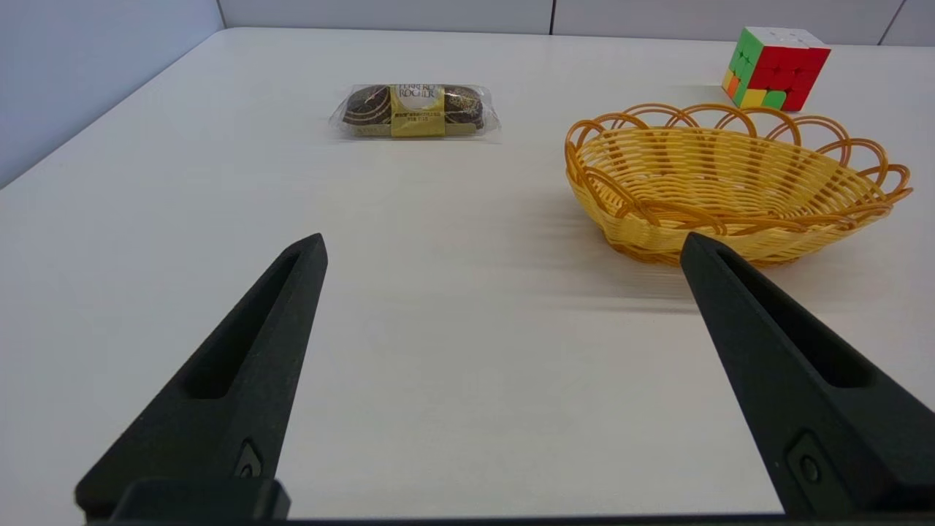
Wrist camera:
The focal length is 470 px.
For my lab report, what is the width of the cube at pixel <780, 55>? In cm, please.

7.2cm

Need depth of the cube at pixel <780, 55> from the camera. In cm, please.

39.5cm

